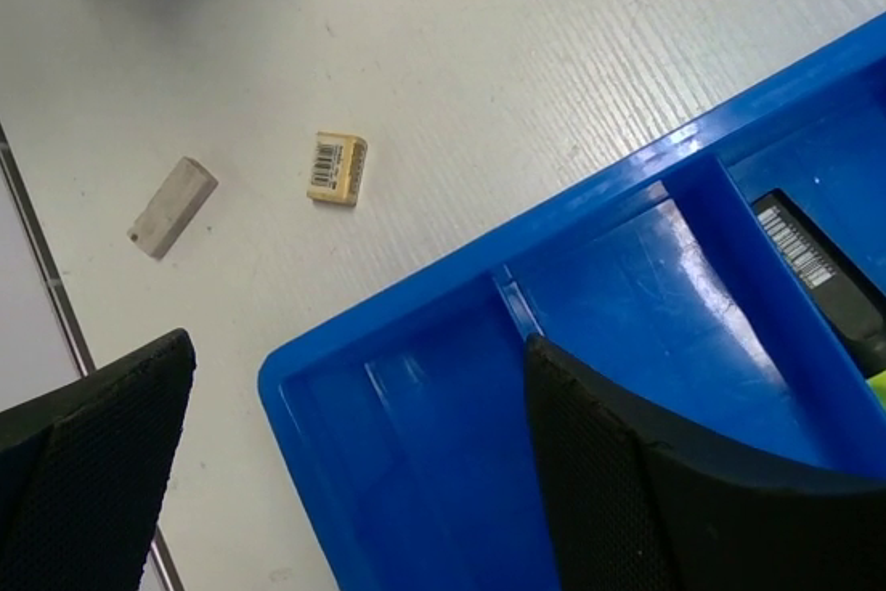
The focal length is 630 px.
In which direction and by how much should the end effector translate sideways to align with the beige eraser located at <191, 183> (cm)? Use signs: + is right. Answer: -9.4
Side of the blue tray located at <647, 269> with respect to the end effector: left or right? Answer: right
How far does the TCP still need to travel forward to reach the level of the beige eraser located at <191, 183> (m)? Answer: 0.162
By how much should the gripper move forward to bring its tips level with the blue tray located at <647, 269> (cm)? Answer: 8.6
